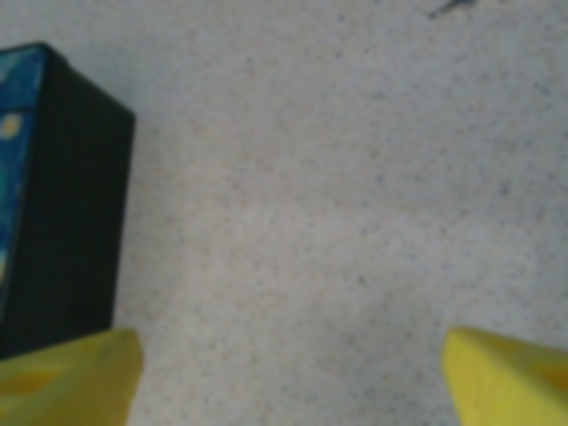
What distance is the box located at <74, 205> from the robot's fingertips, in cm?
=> 20.3 centimetres.
